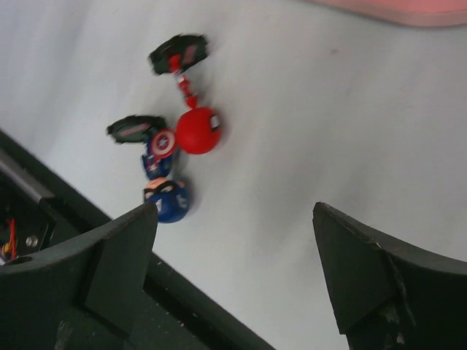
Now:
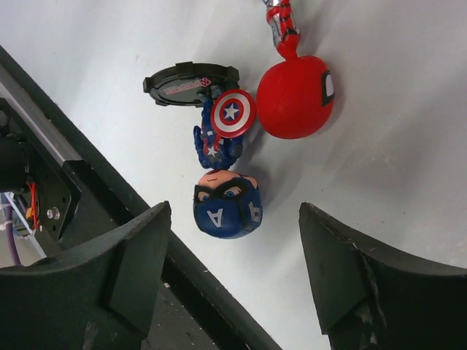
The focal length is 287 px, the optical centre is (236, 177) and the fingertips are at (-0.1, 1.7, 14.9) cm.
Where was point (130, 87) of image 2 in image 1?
[94, 136]
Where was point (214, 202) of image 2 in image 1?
[155, 195]
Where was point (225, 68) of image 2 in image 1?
[156, 117]
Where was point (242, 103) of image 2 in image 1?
[169, 136]
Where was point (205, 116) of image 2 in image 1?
[147, 147]
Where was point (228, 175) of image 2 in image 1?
[163, 179]
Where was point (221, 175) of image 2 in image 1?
[159, 180]
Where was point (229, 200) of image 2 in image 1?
[165, 194]
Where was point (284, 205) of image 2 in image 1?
[205, 199]
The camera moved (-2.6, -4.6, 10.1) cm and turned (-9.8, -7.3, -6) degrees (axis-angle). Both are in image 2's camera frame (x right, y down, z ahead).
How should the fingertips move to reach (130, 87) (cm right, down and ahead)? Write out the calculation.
In image 1: (94, 136)
Lens distortion: small
With the camera's turn undone = (94, 136) rotated by (9.8, 7.3, 6) degrees = (140, 75)
Parallax in y = 75 - 87 = -12 px
Pixels from centre = 75 - 177 = -102 px
Depth = (focal length · move down - pixels from centre · move ahead) / parallax = (287 · (-4.6) - (-102) · 10.1) / (-12) = (-1320.2 - (-1030.2)) / (-12) = -290 / (-12) = 24.2 cm
Right of the camera ≈ -9.1 cm
Down from the camera ≈ -7.6 cm
From the fingertips = (right, down, depth) - fingertips = (-9.1, -7.6, 24.2) - (-0.1, 1.7, 14.9) = (-9.0, -9.3, 9.3) cm
Between the fingers? no
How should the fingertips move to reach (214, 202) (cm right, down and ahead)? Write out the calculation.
In image 1: (155, 195)
Lens distortion: small
With the camera's turn undone = (155, 195) rotated by (9.8, 7.3, 6) degrees = (194, 139)
Parallax in y = 139 - 202 = -63 px
Pixels from centre = 139 - 177 = -38 px
Depth = (focal length · move down - pixels from centre · move ahead) / parallax = (287 · (-4.6) - (-38) · 10.1) / (-63) = (-1320.2 - (-383.8)) / (-63) = -936.4 / (-63) = 14.9 cm
Right of the camera = (x - centre x) · depth / focal length = (214 - 236) · 14.9 / 287 = -1.1 cm
Down from the camera = (y - centre y) · depth / focal length = (202 - 177) · 14.9 / 287 = 1.3 cm
From the fingertips = (right, down, depth) - fingertips = (-1.1, 1.3, 14.9) - (-0.1, 1.7, 14.9) = (-1.0, -0.4, 0.0) cm
Between the fingers? yes
